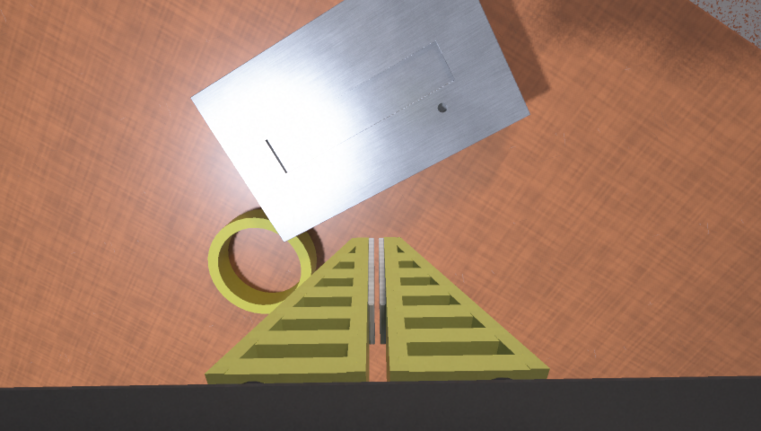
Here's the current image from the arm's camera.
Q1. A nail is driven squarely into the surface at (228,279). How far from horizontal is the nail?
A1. 1°.

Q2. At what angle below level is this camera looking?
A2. 71°.

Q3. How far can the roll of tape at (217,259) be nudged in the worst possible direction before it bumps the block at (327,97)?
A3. 0.004 m.

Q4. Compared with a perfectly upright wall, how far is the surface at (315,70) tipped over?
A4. 90°.

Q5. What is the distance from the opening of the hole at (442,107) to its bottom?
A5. 0.009 m.

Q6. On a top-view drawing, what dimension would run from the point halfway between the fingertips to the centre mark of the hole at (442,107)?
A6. 0.031 m.

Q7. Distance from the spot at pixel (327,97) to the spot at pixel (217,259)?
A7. 0.185 m.

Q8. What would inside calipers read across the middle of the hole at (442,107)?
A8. 0.007 m.

